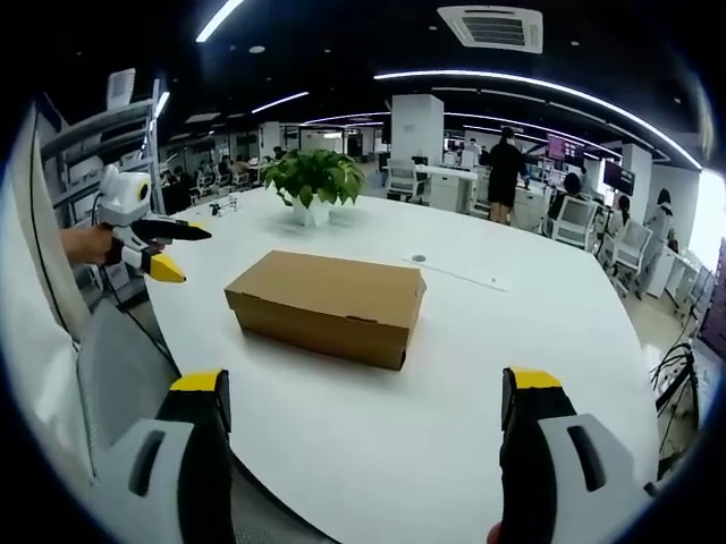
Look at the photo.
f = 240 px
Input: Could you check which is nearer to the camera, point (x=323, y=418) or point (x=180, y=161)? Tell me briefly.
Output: Looking at point (x=323, y=418) and point (x=180, y=161), what sits nearer the lens is point (x=323, y=418).
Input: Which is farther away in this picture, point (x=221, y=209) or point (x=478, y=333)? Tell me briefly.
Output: Between point (x=221, y=209) and point (x=478, y=333), the object deeper in the scene is point (x=221, y=209).
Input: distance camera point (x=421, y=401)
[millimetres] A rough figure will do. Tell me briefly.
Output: In this image, the depth of point (x=421, y=401) is roughly 274 mm.
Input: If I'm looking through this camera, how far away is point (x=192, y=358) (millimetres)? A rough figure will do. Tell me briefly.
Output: The camera is separated from point (x=192, y=358) by 311 mm.
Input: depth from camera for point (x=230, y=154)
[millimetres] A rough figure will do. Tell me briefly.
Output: Measured from the camera, point (x=230, y=154) is 5370 mm away.
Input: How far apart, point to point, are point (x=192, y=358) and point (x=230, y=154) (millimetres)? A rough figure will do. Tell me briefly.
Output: Measured in 3D, the distance from point (x=192, y=358) to point (x=230, y=154) is 6944 mm.
